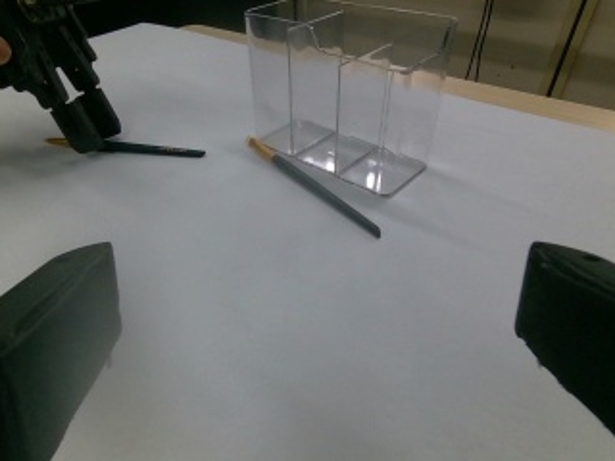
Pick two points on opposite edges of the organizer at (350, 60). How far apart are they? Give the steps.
True span ≈ 13.2 cm
Edges: (251, 80), (437, 109)
Span in pixels = √((437 - 251)² + (109 - 80)²) = 188 px
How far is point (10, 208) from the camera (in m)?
0.293
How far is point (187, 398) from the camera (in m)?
0.176
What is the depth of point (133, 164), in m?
0.331
